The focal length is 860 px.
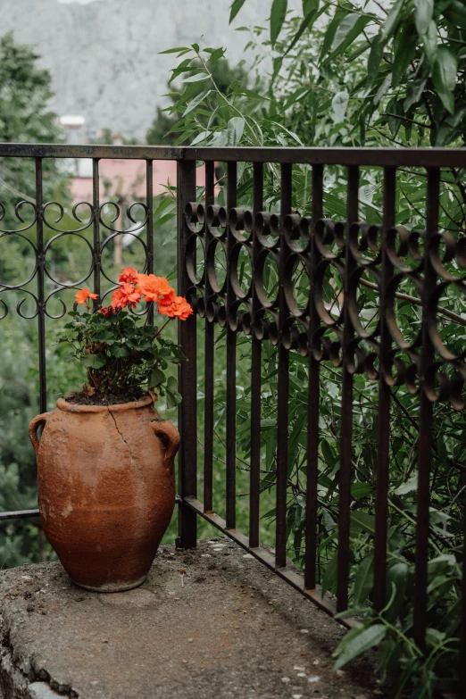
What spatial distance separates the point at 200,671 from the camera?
1.98 m

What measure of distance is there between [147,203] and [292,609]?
1.30m

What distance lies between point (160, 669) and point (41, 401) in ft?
3.27

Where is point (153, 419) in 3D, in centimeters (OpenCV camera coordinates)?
(-22, 19, 236)

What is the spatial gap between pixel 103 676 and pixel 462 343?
127cm

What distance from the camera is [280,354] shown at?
2.13 m

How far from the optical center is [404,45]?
1.78 m

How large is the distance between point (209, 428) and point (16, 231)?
792 millimetres

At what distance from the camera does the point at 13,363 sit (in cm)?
574

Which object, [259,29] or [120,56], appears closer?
[259,29]

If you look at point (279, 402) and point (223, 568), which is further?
point (223, 568)

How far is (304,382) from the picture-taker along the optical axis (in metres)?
2.66

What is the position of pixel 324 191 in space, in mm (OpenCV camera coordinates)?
(262, -452, 2473)

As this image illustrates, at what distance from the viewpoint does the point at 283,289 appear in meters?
2.09

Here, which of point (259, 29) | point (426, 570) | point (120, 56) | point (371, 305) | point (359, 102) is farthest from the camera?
point (120, 56)

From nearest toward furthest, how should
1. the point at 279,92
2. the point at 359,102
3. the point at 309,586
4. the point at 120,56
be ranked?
the point at 309,586
the point at 359,102
the point at 279,92
the point at 120,56

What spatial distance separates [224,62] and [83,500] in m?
11.8

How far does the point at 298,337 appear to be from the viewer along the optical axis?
204 cm

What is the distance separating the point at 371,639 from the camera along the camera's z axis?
1.62 meters

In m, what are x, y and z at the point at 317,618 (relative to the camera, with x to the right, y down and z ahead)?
(0.22, 0.70, 2.24)

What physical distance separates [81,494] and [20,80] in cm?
1408

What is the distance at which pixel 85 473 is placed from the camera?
88.4 inches

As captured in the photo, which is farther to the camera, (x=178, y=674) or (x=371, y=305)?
(x=371, y=305)
